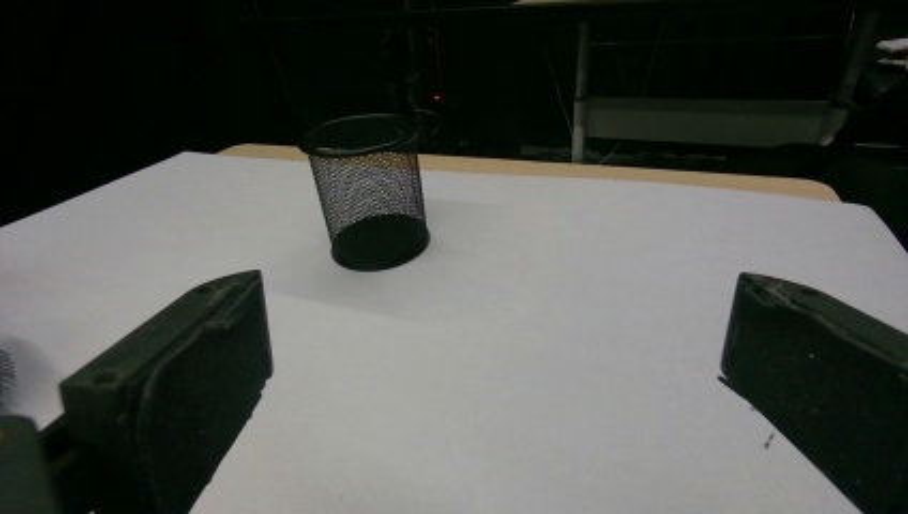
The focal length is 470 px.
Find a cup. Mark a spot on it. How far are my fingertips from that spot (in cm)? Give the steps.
Where the fingertips would meet: pixel (489, 283), depth: about 11.2 cm
Cup: pixel (373, 193), depth: about 33.0 cm
Forward = object depth - fingertip depth = 33.0 - 11.2 = 21.8 cm
Right of the fingertips: about -6.5 cm
Down from the fingertips: about -5.0 cm
Distance = sqrt(forward^2 + right^2 + down^2) = sqrt(21.8^2 + (-6.5)^2 + (-5.0)^2) = 23.3 cm
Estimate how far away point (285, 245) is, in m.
0.410
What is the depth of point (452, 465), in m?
0.216
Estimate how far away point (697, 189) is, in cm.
42.3
